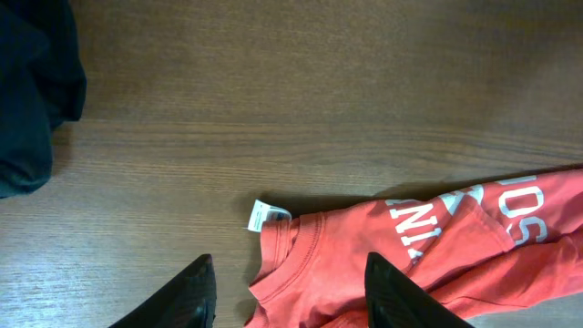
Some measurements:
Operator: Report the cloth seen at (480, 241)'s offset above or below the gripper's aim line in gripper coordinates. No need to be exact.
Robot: Down 0.12 m.
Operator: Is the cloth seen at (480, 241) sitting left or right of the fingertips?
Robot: Right.
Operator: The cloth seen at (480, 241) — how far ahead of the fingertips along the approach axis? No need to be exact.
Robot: 0.16 m.
